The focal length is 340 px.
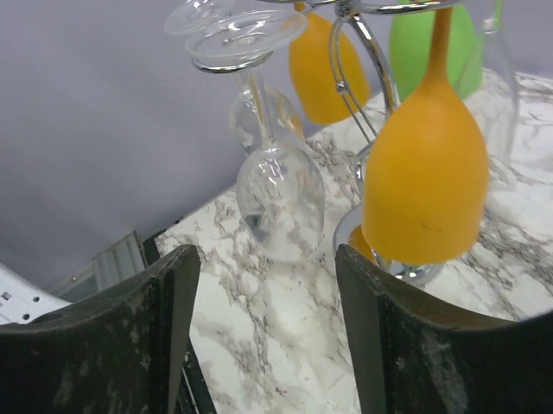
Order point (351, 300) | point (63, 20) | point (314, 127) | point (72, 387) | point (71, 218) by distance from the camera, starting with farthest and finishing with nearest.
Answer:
point (314, 127) > point (71, 218) > point (63, 20) > point (351, 300) > point (72, 387)

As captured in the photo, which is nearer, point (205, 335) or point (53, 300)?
point (53, 300)

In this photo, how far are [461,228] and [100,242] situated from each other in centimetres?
61.9

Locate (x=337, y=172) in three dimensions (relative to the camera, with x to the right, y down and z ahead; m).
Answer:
(0.100, -0.063, 0.584)

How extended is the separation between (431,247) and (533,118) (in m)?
0.451

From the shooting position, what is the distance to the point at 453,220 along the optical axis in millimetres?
212

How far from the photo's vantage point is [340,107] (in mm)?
374

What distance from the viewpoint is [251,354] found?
42.2 cm

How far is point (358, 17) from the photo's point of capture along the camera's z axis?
24.8 centimetres

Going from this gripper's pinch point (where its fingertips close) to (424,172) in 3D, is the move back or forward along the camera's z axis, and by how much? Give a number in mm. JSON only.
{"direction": "forward", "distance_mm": 47}

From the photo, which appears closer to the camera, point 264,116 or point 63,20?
point 264,116

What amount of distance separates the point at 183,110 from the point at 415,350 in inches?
22.84

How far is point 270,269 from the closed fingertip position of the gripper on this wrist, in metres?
0.354

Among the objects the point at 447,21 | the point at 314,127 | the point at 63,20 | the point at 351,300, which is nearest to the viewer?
the point at 351,300

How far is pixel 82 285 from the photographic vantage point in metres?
0.611

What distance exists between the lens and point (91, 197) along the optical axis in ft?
1.899

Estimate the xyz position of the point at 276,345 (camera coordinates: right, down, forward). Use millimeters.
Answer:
(-3, 168, 418)

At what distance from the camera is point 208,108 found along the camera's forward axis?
59.5cm

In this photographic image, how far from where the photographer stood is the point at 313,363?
390mm

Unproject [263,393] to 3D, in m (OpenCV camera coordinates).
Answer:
(-0.017, 0.211, 0.385)

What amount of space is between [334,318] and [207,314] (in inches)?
7.20

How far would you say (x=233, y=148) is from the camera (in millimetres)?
661

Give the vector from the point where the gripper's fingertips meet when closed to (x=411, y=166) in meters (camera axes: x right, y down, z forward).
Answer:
(0.083, -0.044, 0.048)

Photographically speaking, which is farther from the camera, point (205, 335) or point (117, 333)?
point (205, 335)

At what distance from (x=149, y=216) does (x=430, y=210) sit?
0.563 meters

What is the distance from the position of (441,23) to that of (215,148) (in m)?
0.517

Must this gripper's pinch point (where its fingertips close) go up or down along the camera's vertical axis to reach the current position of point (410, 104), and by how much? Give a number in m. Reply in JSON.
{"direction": "up", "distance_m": 0.081}
